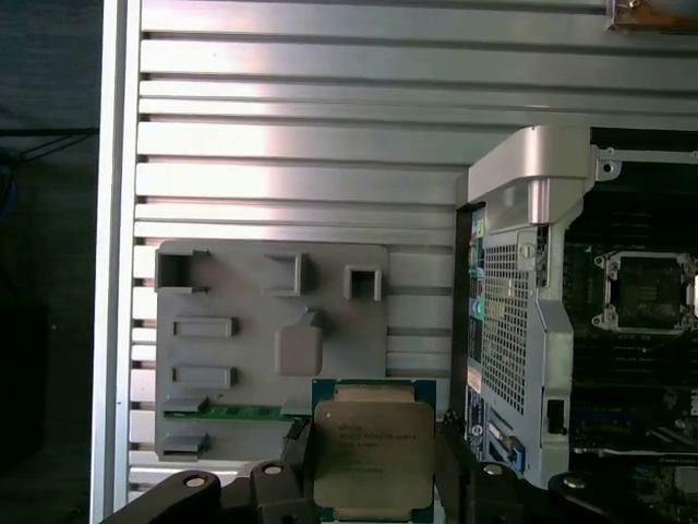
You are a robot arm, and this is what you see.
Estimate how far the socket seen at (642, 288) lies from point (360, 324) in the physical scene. 263 millimetres
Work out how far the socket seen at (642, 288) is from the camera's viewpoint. 395 millimetres
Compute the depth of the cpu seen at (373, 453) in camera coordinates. 153 millimetres
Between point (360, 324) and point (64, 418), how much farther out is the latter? 834 millimetres
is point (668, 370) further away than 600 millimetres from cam no
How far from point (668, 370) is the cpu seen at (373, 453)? 378 millimetres
